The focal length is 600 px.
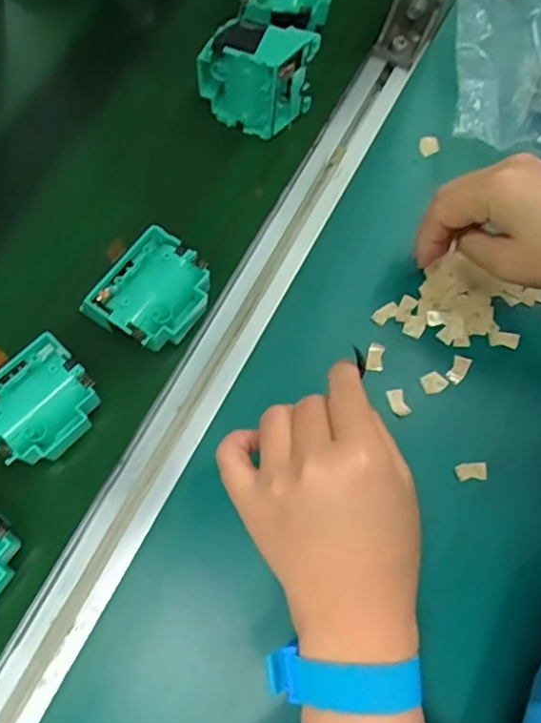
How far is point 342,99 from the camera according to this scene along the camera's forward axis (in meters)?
0.49

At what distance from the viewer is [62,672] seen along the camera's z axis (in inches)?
13.72

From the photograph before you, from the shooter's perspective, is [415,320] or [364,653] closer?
[364,653]

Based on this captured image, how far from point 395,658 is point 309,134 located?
38.5 centimetres

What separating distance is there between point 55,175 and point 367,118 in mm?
253

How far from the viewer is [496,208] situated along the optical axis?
1.169 feet

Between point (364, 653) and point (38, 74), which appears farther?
point (38, 74)

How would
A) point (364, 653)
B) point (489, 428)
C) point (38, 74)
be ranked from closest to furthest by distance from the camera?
point (364, 653) → point (489, 428) → point (38, 74)

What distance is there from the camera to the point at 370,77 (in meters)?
0.49

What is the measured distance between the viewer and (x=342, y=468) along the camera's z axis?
0.27 m

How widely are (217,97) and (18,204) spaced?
0.18 meters

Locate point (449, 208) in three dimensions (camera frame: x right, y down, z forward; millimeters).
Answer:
(106, -91, 374)

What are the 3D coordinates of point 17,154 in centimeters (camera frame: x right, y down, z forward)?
(-20.6, -16.7, 48.5)

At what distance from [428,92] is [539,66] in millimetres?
75

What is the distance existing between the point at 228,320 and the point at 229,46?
18.6 centimetres

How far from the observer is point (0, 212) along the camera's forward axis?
47.9cm

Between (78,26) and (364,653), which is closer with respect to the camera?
(364,653)

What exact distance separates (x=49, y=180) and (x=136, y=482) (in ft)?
0.86

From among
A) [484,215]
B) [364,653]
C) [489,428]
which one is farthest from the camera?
[489,428]

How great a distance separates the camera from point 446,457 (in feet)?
1.34

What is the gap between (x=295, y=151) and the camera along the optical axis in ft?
1.59

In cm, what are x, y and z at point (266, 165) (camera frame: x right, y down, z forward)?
(-0.4, -15.3, 48.2)

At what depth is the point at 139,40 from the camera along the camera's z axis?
1.650 feet
